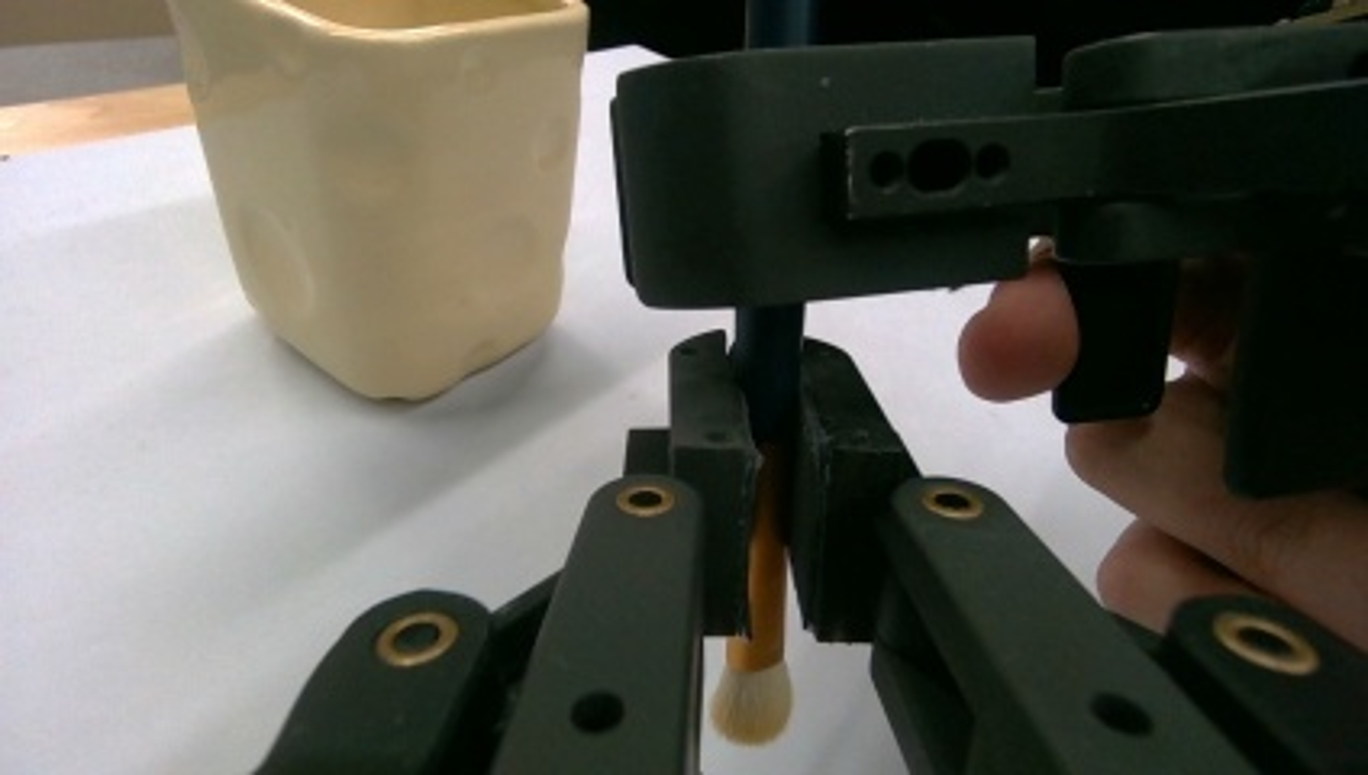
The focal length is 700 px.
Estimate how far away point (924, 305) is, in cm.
32.3
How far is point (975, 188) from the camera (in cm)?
6.7
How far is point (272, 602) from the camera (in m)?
0.167
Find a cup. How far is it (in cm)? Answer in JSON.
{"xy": [385, 108], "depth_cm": 15.3}
